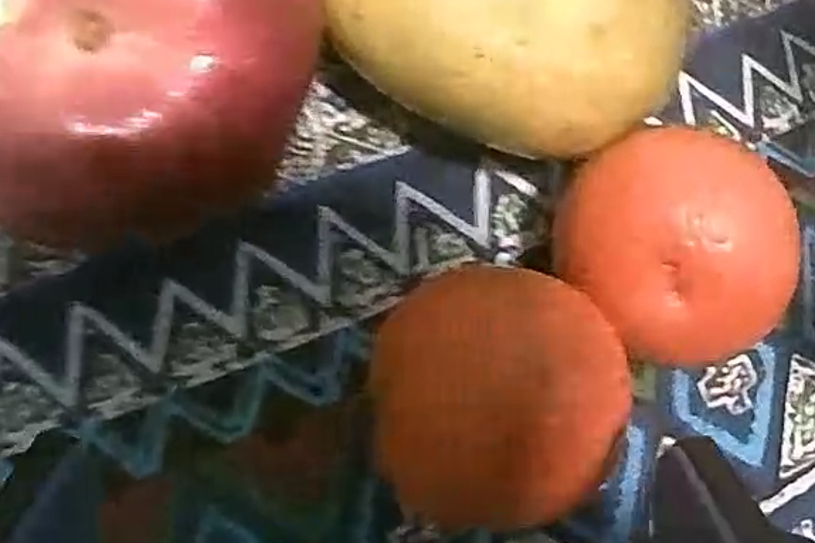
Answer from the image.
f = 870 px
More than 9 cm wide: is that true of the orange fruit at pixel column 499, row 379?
No.

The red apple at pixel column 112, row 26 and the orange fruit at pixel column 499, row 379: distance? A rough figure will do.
About 8 cm.

